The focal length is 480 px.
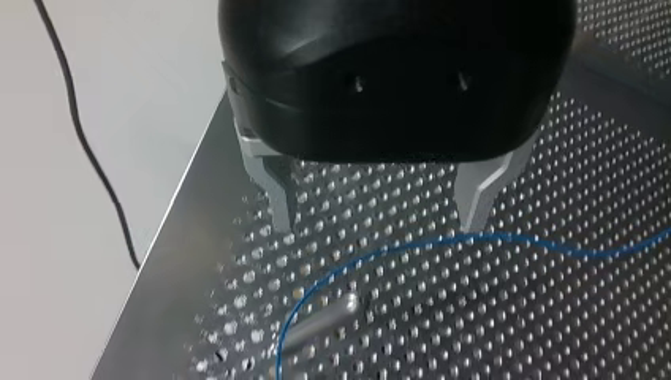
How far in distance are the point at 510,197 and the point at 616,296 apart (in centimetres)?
14.3

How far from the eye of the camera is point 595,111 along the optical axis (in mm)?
579

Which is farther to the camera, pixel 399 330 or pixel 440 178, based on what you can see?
pixel 440 178

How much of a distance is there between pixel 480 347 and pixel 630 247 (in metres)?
0.23

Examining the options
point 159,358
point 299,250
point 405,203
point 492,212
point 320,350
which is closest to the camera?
point 159,358

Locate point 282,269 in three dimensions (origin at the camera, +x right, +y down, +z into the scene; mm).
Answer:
(-46, 51, 374)

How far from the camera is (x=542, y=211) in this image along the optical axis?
489 mm

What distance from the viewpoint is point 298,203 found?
401 mm

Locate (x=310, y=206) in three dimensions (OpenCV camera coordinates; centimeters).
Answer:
(-2.5, 0.1, 40.4)

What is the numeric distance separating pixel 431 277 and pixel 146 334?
23.0cm

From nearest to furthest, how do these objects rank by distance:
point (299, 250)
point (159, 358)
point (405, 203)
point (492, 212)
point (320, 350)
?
point (159, 358) → point (320, 350) → point (299, 250) → point (405, 203) → point (492, 212)

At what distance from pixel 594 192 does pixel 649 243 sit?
0.262 feet

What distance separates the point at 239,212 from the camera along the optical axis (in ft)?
1.25

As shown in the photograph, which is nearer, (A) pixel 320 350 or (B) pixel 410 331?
(A) pixel 320 350

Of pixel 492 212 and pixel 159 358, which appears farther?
pixel 492 212

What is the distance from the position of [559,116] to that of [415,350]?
0.34 metres

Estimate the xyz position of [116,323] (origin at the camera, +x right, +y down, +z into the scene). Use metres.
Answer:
(-0.151, 0.080, 0.324)

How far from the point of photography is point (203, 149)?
15.45 inches

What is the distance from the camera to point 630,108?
60.5cm

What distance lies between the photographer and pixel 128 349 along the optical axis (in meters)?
0.32

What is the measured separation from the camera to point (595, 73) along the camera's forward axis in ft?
2.00

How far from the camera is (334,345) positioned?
366 mm

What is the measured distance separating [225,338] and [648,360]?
0.40m
